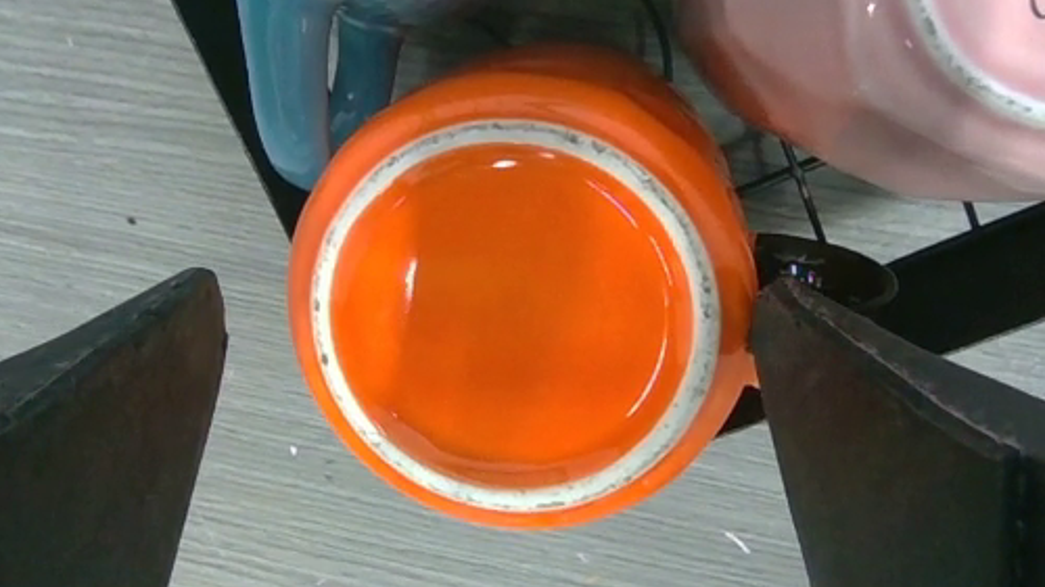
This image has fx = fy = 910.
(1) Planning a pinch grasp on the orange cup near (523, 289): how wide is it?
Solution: 8.0 centimetres
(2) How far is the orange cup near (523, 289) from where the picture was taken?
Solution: 15.4 centimetres
